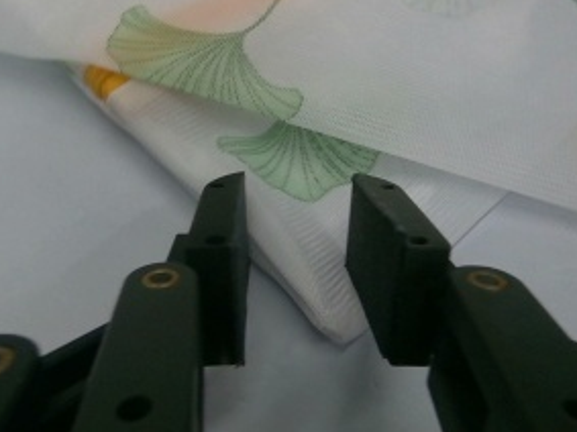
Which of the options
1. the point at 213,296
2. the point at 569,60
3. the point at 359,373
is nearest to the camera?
the point at 213,296

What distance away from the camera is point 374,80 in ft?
0.407

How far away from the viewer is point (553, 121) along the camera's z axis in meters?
0.132

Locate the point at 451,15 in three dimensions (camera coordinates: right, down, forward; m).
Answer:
(0.053, -0.065, 0.146)

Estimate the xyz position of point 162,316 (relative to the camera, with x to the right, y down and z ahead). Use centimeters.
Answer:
(-1.8, 1.4, 6.2)

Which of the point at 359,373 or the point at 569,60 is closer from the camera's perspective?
the point at 359,373

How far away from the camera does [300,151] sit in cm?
11.0

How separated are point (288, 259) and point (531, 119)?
0.287 feet

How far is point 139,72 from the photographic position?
4.33 inches

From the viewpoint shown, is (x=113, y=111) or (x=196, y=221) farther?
(x=113, y=111)

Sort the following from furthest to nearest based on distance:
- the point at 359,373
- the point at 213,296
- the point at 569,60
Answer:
1. the point at 569,60
2. the point at 359,373
3. the point at 213,296

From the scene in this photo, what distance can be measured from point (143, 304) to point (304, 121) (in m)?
0.066

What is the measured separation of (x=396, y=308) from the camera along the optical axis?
73 mm

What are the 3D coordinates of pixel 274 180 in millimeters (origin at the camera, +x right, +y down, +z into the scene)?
(-4, -8, 106)

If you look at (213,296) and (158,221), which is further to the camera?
(158,221)

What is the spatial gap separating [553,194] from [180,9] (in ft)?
0.379

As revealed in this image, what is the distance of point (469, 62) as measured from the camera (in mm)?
139

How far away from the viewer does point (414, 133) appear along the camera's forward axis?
0.116 metres

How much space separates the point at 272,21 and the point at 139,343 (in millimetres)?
103

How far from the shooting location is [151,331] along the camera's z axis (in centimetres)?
5.9

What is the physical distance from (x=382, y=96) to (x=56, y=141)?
0.292ft

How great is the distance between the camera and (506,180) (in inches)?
4.83

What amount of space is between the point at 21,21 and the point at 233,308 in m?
0.112
